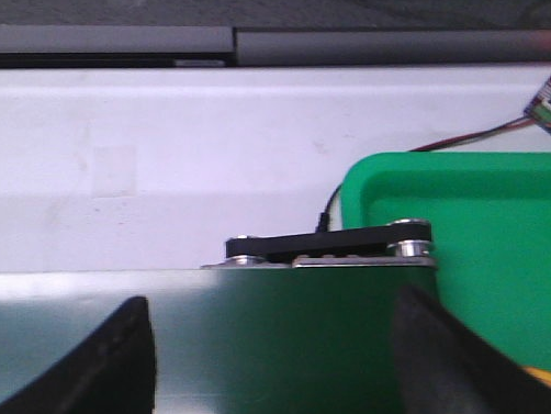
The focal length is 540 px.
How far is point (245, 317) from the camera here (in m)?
0.281

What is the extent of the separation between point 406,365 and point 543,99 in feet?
1.201

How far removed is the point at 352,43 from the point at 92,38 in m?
0.194

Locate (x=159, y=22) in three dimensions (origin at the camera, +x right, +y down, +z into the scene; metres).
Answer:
(-0.079, -0.125, 0.363)

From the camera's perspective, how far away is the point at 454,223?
37.6 centimetres

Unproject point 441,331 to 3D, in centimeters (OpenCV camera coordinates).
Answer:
(2.8, 2.1, 9.3)

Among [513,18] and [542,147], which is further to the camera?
[542,147]

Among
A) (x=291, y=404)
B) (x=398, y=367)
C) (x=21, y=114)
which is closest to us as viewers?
(x=398, y=367)

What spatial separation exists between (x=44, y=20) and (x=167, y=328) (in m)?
0.225

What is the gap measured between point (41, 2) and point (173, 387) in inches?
9.88

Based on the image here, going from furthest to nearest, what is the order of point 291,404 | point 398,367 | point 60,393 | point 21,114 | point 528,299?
point 21,114 → point 528,299 → point 291,404 → point 398,367 → point 60,393

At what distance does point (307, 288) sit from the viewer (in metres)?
0.288

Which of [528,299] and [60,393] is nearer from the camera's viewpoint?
[60,393]

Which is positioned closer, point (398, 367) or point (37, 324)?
point (398, 367)

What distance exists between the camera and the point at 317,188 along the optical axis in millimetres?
381

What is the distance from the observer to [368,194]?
1.180 feet

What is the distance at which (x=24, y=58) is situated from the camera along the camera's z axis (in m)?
0.411

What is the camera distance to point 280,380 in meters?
0.271

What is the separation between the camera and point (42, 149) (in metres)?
0.383

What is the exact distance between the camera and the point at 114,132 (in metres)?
0.393

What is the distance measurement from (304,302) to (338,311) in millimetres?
18

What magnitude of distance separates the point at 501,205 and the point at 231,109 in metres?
0.206

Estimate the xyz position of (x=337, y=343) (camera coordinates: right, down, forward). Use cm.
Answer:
(3.1, 6.9, 27.8)
